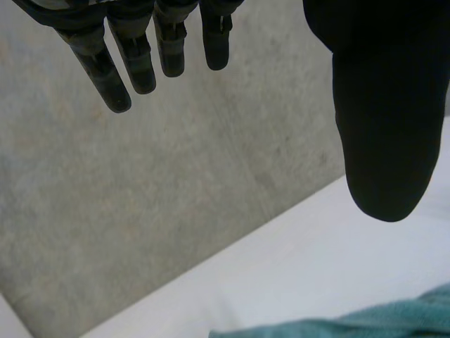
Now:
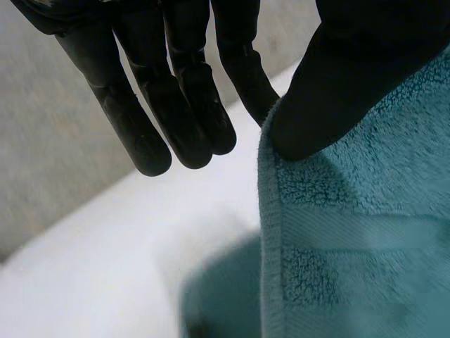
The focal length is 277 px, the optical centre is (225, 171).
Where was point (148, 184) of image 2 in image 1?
[198, 299]
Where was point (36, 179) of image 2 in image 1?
[95, 277]
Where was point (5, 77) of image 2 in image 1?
[89, 188]
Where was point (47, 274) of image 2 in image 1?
out of view
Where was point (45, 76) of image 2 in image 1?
[120, 187]
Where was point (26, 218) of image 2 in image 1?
[79, 315]
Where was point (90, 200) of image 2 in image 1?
[139, 300]
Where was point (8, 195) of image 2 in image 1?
[69, 291]
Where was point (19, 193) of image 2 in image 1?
[78, 290]
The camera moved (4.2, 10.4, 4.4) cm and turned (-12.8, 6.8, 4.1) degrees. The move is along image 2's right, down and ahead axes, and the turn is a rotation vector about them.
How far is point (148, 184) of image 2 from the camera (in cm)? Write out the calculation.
Same point in image 1: (198, 299)
Lens distortion: small
With the camera's turn undone = (198, 299) rotated by (12.8, -6.8, -4.1) degrees = (174, 234)
Shift in y = 234 - 184 = 50 px
Pixels from centre = 234 - 171 = 63 px
Depth = (focal length * move down - pixels from centre * move ahead) / shift = (277 * 10.4 - 63 * 4.4) / 50 = (2880.8 - 277.2) / 50 = 2603.6 / 50 = 52.1 cm
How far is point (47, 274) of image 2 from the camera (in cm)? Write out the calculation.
Same point in image 1: out of view, so can't triangulate
Estimated depth ~ 42.0 cm
